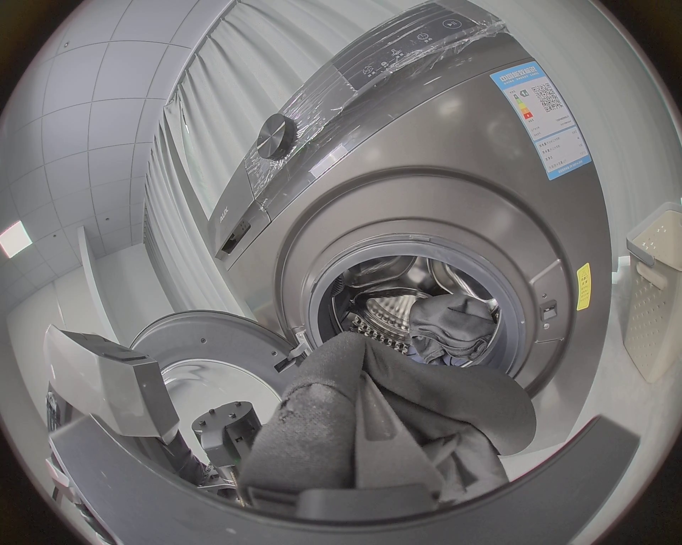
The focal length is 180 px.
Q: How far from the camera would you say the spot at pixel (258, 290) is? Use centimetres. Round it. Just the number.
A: 34
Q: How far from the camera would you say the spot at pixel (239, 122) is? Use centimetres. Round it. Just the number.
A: 79
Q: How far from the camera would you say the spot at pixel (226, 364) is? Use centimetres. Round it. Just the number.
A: 27
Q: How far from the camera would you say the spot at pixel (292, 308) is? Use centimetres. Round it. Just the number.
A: 32
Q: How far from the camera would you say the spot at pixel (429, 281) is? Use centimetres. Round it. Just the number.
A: 45
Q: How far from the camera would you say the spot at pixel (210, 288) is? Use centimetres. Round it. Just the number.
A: 131
